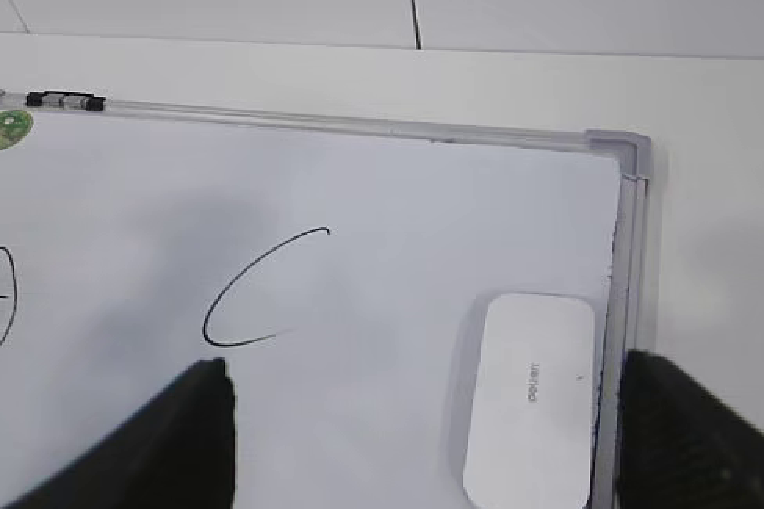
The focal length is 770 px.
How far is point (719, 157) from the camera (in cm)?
55.2
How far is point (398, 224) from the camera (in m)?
0.538
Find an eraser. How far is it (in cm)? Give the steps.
Location: (534, 406)
Endpoints: (471, 406), (591, 414)
Size in pixels = sqrt((591 - 471)^2 + (414 - 406)^2) = 120 px
Real size: about 6.5 cm
Depth = focal length * real size / size in pixels = 770 * 6.5 / 120 = 41.7 cm
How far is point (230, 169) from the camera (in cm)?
59.8
